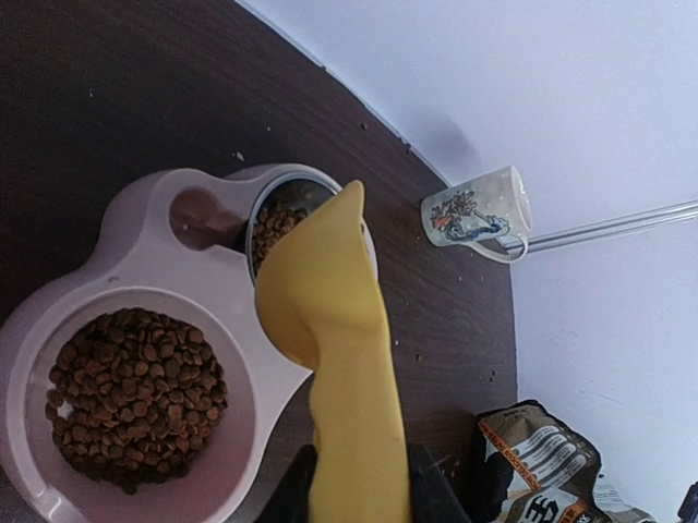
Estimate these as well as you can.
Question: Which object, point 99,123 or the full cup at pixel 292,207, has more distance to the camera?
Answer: the full cup at pixel 292,207

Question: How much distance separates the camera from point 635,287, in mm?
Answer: Its depth is about 695 mm.

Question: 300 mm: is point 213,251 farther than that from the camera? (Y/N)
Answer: N

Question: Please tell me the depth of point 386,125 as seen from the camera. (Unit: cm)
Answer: It's roughly 48.6 cm from the lens.

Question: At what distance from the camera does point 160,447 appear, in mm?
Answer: About 165 mm.

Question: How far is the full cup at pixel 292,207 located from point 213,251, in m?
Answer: approx 0.095 m

